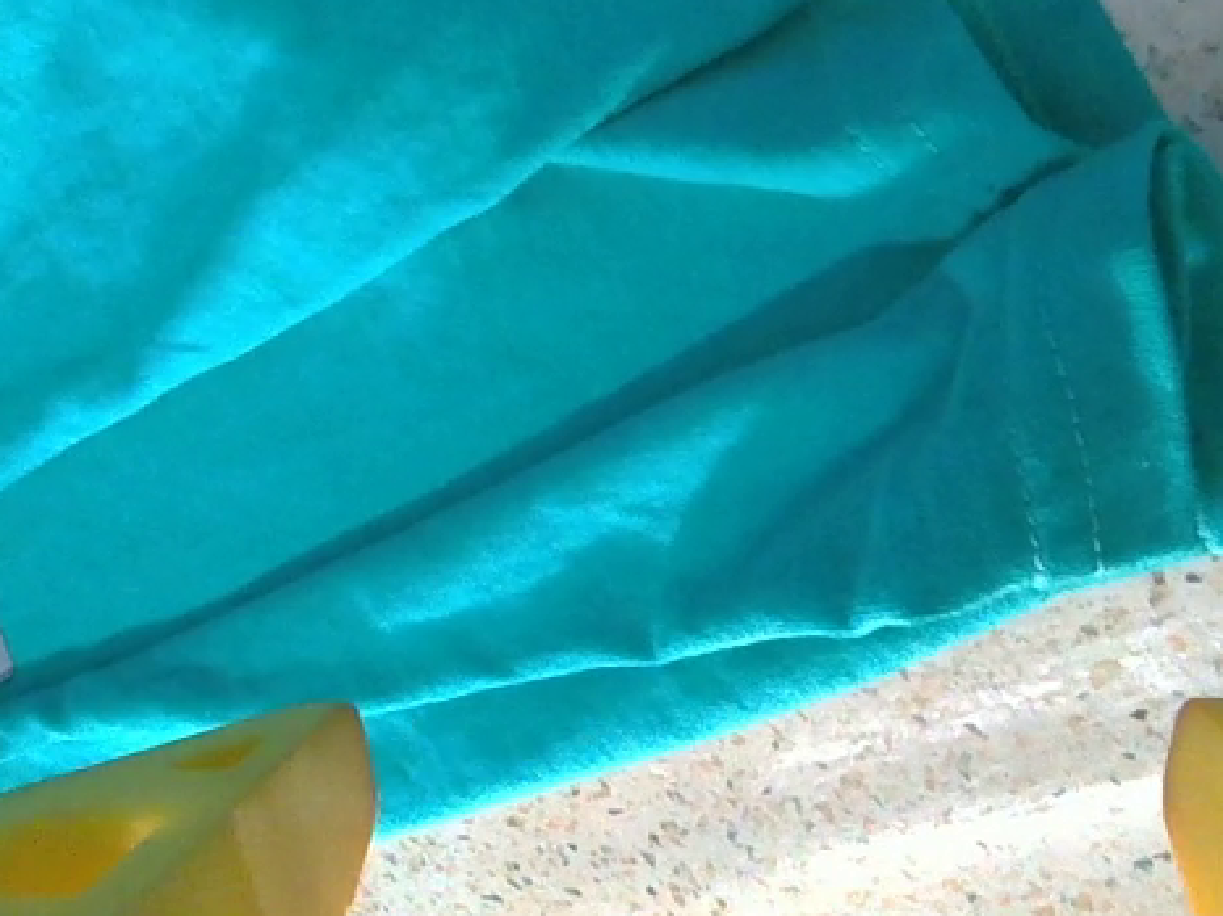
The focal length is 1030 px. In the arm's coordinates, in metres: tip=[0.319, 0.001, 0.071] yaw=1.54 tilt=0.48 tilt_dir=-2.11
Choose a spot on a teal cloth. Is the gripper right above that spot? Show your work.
Teal cloth: pixel (576, 255)
Going straight down, the gripper lands at: (897, 582)
Offset right in the picture ≈ -0.057 m
Offset up in the picture ≈ 0.036 m
Picture right, in the arm's axes = (cos(yaw), sin(yaw)) = (cos(1.54), sin(1.54)) = (0.031, 1.000)
Picture up, in the arm's axes = (-sin(yaw), cos(yaw)) = (-1.000, 0.031)
Move = offset right * picture right + offset up * picture up = -0.057 * (0.031, 1.000) + 0.036 * (-1.000, 0.031) = (-0.038, -0.056) m
Target = tip + move = (0.319, 0.001) + (-0.038, -0.056) = (0.281, -0.055) m
Length of the move = sqrt((-0.038)^2 + (-0.056)^2) = 0.068 m
Lined up (within 0.02 m)? 0.068 >= 0.02, so no
